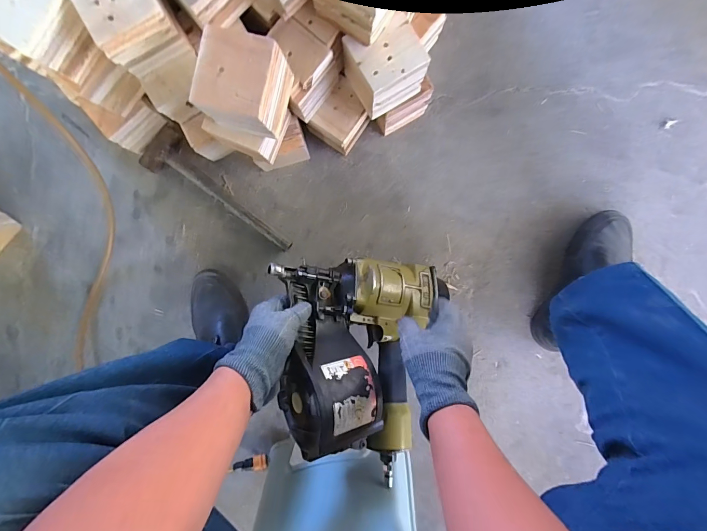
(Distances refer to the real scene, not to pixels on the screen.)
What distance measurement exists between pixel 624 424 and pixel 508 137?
507mm

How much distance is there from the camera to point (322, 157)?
2.239 ft

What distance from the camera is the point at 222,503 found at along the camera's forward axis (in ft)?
2.20

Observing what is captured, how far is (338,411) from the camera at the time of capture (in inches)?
16.84

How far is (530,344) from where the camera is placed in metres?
0.67

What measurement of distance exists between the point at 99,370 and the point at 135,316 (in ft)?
1.10

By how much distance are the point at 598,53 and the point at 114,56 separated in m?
0.80

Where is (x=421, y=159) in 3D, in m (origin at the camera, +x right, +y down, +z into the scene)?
(0.131, -0.204, 0.673)

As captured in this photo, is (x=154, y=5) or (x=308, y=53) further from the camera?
(x=308, y=53)

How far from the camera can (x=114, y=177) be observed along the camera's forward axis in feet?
2.29

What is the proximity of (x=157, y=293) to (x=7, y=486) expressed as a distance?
0.48m

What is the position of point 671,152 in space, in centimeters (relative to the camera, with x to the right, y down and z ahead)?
(58.3, -20.7, 64.1)

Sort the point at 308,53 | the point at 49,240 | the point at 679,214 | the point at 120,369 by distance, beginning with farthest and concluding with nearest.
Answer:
the point at 49,240, the point at 679,214, the point at 308,53, the point at 120,369

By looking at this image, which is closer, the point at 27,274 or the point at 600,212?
the point at 600,212

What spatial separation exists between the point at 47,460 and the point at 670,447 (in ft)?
1.67

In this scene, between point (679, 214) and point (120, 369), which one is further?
point (679, 214)

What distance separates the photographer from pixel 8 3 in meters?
0.42

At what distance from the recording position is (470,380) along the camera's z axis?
674mm

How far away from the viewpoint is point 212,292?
2.096 feet

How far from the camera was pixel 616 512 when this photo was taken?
0.956ft

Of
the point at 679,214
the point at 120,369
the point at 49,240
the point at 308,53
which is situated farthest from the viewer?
the point at 49,240

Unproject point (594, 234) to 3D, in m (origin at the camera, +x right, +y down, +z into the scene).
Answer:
(0.421, -0.055, 0.611)

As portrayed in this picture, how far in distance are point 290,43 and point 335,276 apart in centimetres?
34.2
